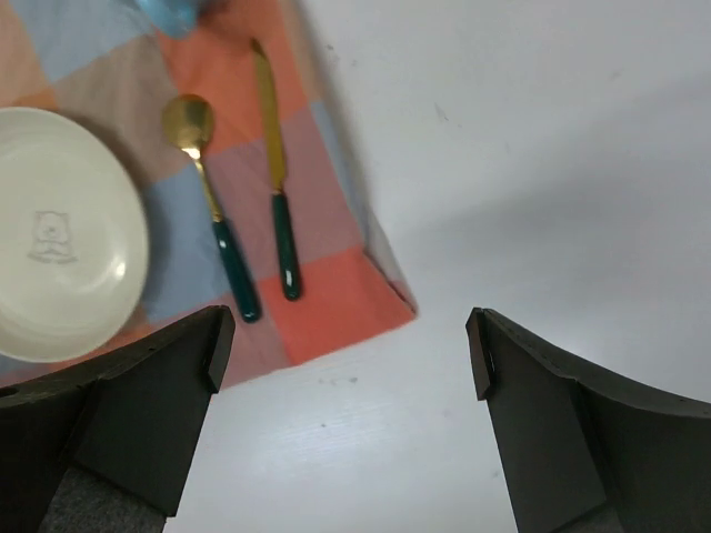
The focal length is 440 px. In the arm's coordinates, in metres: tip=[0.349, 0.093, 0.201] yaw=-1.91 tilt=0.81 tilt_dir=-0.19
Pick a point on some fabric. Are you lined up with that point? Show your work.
Fabric: pixel (90, 61)
Where the gripper would land if lowered straight down: (398, 270)
Offset right in the image ≈ -0.238 m
Offset up in the image ≈ 0.160 m
Image right, in the arm's axes = (cos(yaw), sin(yaw)) = (cos(-1.91), sin(-1.91)) = (-0.333, -0.943)
Image up, in the arm's axes = (-sin(yaw), cos(yaw)) = (0.943, -0.333)
Move = offset right × image right + offset up × image up = -0.238 × (-0.333, -0.943) + 0.160 × (0.943, -0.333) = (0.230, 0.171) m
Goal = tip + move = (0.349, 0.093) + (0.230, 0.171) = (0.579, 0.264) m
Distance to move = √(0.230² + 0.171²) = 0.287 m
Lined up (within 0.02 m)? 0.287 ≥ 0.02, so no
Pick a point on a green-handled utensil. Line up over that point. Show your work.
Green-handled utensil: pixel (290, 272)
Where the gripper would land if lowered straight down: (398, 270)
Offset right in the image ≈ -0.079 m
Offset up in the image ≈ -0.002 m
Image right, in the arm's axes = (cos(yaw), sin(yaw)) = (cos(-1.91), sin(-1.91)) = (-0.333, -0.943)
Image up, in the arm's axes = (-sin(yaw), cos(yaw)) = (0.943, -0.333)
Move = offset right × image right + offset up × image up = -0.079 × (-0.333, -0.943) + (-0.002) × (0.943, -0.333) = (0.024, 0.075) m
Goal = tip + move = (0.349, 0.093) + (0.024, 0.075) = (0.373, 0.168) m
Distance to move = √(0.024² + 0.075²) = 0.079 m
Lined up already (within 0.02 m)? 0.079 ≥ 0.02, so no
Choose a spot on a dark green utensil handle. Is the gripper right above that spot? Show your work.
Dark green utensil handle: pixel (236, 267)
Where the gripper would land if lowered straight down: (398, 270)
Offset right in the image ≈ -0.123 m
Offset up in the image ≈ 0.001 m
Image right, in the arm's axes = (cos(yaw), sin(yaw)) = (cos(-1.91), sin(-1.91)) = (-0.333, -0.943)
Image up, in the arm's axes = (-sin(yaw), cos(yaw)) = (0.943, -0.333)
Move = offset right × image right + offset up × image up = -0.123 × (-0.333, -0.943) + 0.001 × (0.943, -0.333) = (0.042, 0.116) m
Goal = tip + move = (0.349, 0.093) + (0.042, 0.116) = (0.391, 0.209) m
Distance to move = √(0.042² + 0.116²) = 0.123 m
Lined up (within 0.02 m)? 0.123 ≥ 0.02, so no
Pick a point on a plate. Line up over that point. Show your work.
Plate: pixel (72, 219)
Where the gripper would land if lowered straight down: (398, 270)
Offset right in the image ≈ -0.264 m
Offset up in the image ≈ 0.038 m
Image right, in the arm's axes = (cos(yaw), sin(yaw)) = (cos(-1.91), sin(-1.91)) = (-0.333, -0.943)
Image up, in the arm's axes = (-sin(yaw), cos(yaw)) = (0.943, -0.333)
Move = offset right × image right + offset up × image up = -0.264 × (-0.333, -0.943) + 0.038 × (0.943, -0.333) = (0.124, 0.236) m
Goal = tip + move = (0.349, 0.093) + (0.124, 0.236) = (0.473, 0.329) m
Distance to move = √(0.124² + 0.236²) = 0.267 m
Lined up already (within 0.02 m)? 0.267 ≥ 0.02, so no
